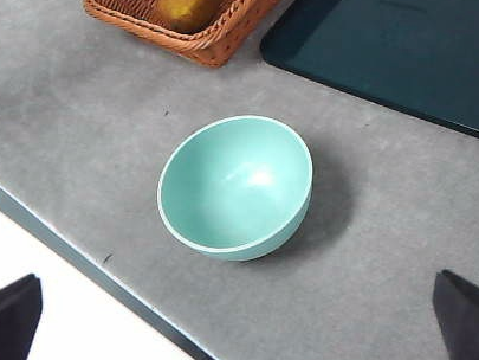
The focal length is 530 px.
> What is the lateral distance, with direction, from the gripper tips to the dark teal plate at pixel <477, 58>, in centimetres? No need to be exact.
About 21 cm right.
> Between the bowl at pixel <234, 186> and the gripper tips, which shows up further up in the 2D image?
The bowl at pixel <234, 186> is further up in the 2D image.
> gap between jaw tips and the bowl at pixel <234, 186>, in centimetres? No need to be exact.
Around 32 cm to the bowl at pixel <234, 186>.
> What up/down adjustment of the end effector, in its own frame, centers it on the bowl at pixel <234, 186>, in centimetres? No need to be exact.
The gripper should go 11 cm down.
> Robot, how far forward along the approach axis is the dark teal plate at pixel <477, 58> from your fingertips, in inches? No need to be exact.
14 in or so.
